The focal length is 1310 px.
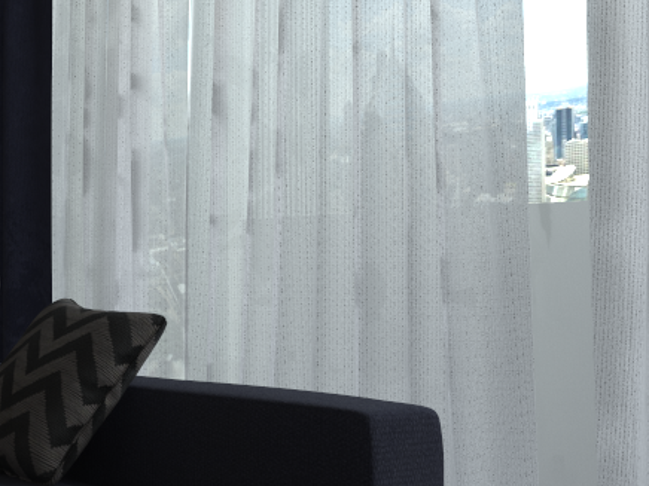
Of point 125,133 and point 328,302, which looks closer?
point 328,302

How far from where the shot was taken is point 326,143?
3.10m

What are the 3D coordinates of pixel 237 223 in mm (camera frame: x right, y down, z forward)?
(-222, -50, 3347)

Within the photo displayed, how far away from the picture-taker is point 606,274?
250 centimetres

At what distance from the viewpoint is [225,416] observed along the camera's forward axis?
7.65 feet

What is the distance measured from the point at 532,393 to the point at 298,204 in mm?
789

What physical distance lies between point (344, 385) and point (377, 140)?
57 cm

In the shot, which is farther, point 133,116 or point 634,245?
point 133,116

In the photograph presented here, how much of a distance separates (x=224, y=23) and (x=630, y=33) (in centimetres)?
119

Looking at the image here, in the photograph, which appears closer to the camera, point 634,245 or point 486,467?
point 634,245

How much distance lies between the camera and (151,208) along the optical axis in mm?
3598

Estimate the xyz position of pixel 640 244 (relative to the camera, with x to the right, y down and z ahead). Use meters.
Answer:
(0.58, 0.00, 2.48)

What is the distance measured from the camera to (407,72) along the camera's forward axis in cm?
291

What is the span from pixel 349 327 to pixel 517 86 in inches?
28.3

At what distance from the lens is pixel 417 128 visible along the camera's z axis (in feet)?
9.51

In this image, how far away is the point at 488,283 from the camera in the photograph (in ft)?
9.13

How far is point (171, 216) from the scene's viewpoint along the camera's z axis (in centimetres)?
353

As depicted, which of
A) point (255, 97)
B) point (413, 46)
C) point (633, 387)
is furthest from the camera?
point (255, 97)

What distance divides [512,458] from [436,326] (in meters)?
0.33

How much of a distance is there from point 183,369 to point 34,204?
0.83 meters

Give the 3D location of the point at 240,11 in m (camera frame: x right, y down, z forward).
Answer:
(-0.22, -0.60, 3.35)

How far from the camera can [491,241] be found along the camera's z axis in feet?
9.10

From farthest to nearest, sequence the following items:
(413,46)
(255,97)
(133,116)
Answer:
1. (133,116)
2. (255,97)
3. (413,46)
